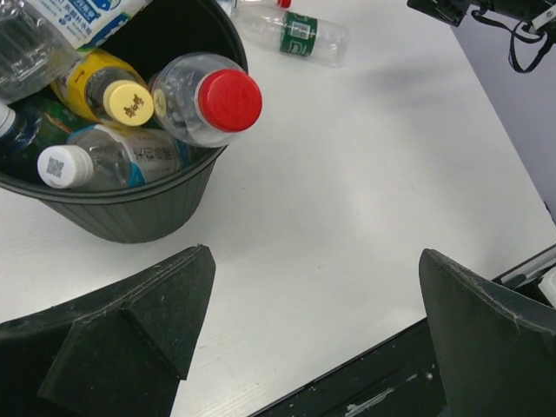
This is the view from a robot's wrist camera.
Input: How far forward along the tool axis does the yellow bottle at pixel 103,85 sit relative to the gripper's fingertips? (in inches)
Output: Something like 6.2 in.
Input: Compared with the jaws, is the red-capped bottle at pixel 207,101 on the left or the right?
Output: Looks like left.
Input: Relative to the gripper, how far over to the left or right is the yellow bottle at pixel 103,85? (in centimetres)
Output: Best guess: 15.8 cm to the left.
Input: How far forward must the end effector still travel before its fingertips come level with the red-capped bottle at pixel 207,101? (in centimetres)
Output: Approximately 7.7 cm.
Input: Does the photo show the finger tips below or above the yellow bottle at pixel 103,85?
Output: In the photo, the finger tips are below the yellow bottle at pixel 103,85.
